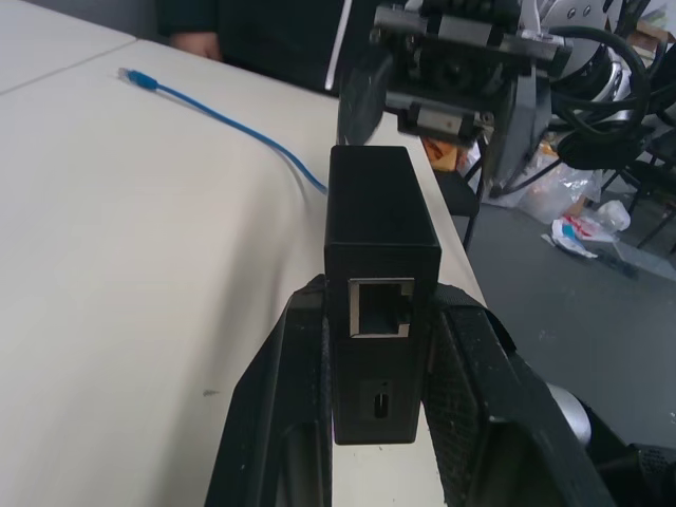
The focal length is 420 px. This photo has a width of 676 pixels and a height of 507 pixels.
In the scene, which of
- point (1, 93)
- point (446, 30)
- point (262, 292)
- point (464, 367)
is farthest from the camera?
point (1, 93)

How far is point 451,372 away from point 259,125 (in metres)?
0.43

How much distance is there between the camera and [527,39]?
160 mm

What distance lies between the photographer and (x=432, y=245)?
0.07m

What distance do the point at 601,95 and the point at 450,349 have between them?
0.27 m

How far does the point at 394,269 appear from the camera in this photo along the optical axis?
77 mm

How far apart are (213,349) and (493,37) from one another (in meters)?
0.18

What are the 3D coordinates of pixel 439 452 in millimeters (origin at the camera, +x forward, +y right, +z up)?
(77, 19, -37)

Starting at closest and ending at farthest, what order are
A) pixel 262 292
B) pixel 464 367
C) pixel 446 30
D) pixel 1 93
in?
pixel 464 367
pixel 446 30
pixel 262 292
pixel 1 93

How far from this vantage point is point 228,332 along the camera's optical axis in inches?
8.42

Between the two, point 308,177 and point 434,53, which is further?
point 308,177

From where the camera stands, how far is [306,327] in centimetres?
7.5

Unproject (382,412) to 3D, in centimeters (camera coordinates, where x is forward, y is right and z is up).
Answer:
(9.2, 1.0, -3.5)

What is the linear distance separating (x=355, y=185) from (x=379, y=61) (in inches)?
3.90

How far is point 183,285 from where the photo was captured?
231 mm

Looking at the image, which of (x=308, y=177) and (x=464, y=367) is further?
(x=308, y=177)

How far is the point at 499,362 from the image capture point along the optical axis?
0.06 m

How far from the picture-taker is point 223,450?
0.06 metres

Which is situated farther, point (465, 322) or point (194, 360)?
point (194, 360)

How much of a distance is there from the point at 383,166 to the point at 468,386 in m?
0.06

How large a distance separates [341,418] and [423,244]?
0.146ft

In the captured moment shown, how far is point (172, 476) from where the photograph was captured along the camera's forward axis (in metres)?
0.15

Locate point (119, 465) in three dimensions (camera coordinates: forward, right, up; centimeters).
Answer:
(15.0, -8.0, -7.7)
